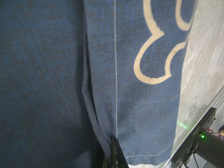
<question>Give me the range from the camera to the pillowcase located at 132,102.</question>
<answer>8.4 centimetres</answer>
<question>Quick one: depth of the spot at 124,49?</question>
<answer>6.4 centimetres</answer>
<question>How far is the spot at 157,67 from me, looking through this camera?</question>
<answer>7.9 centimetres</answer>
